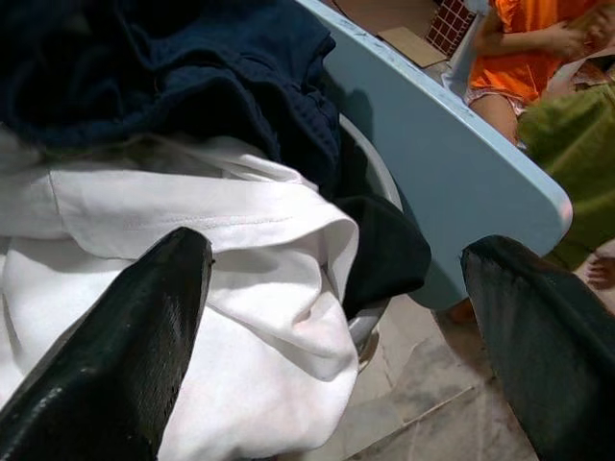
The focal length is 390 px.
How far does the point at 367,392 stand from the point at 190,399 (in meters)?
0.778

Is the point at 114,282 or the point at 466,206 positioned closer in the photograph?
the point at 114,282

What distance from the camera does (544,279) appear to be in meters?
0.073

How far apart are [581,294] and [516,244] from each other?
2.0 cm

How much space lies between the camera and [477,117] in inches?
12.90

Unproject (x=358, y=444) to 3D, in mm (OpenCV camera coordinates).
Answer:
(105, 451, 801)

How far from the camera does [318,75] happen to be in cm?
31.3

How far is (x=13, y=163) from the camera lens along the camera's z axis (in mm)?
187

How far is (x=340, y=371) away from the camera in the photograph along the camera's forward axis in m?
0.208

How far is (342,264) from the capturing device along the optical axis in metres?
0.222

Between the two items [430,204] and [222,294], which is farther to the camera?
[430,204]

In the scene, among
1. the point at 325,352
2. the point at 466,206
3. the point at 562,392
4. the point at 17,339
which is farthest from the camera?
the point at 466,206

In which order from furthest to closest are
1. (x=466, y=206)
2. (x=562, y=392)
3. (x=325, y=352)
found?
(x=466, y=206) > (x=325, y=352) > (x=562, y=392)

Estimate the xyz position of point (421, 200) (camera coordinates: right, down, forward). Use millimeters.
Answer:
(108, -26, 369)

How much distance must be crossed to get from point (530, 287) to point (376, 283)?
0.165m

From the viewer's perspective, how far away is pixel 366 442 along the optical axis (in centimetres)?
80.6

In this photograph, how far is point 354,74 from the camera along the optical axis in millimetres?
371

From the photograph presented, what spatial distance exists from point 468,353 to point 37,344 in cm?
97.9

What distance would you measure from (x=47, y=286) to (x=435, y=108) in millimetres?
303

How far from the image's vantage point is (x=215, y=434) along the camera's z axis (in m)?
0.157

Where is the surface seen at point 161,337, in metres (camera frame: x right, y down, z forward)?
(-0.027, 0.020, 0.071)

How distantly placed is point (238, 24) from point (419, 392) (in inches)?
33.73

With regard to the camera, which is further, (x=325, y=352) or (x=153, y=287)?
(x=325, y=352)
